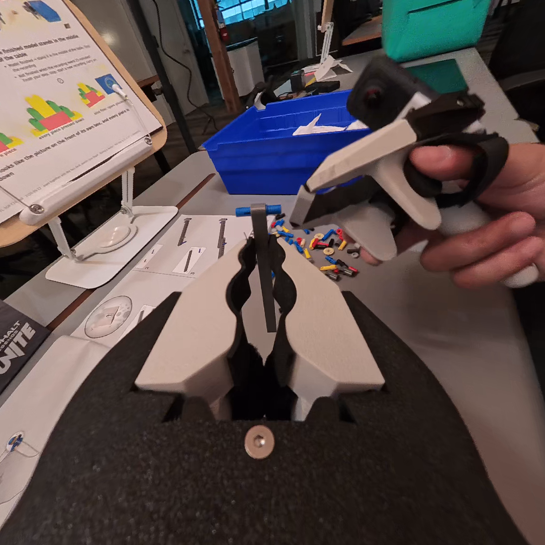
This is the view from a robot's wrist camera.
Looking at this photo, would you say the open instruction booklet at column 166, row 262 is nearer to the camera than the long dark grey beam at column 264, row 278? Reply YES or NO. NO
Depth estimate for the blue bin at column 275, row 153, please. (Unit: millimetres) 387
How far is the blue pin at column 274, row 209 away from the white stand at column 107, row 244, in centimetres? 44.0
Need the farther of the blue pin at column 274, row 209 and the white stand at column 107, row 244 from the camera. white stand
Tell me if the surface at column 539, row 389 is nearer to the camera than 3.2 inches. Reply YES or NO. NO
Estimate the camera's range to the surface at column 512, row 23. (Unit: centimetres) 89.4
